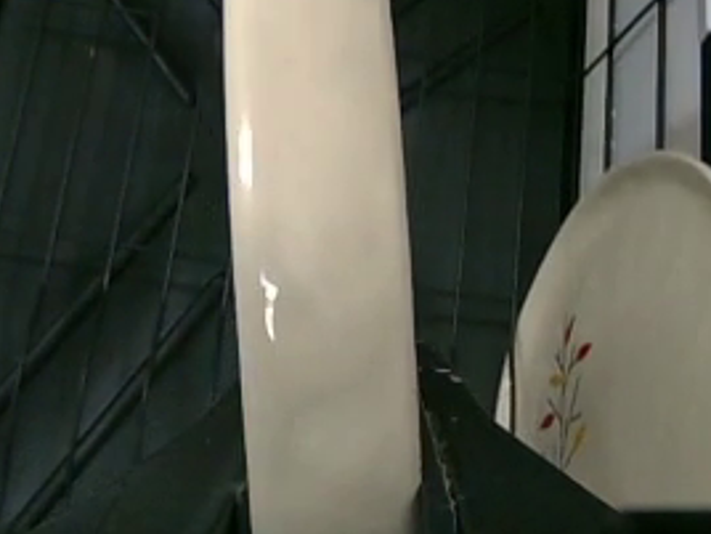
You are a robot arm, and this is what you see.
From where this photo was taken, how far away is the spot at (155, 17) (inches)? 20.4
Tell me how far into the scene the spot at (96, 189) sits, measured from the camera. Use inches. 19.5
What's the distance to the spot at (534, 500) from the camera position (inches)? 3.4
Compute the depth of the spot at (391, 437) in camera coordinates. Use inches. 3.4
i need the depth for the spot at (375, 267)
Use inches. 3.4
At what distance from the camera does the spot at (680, 224) appear (inches)? 14.3
How far into the scene is the spot at (293, 163), counting from the camera (inches)? 3.3
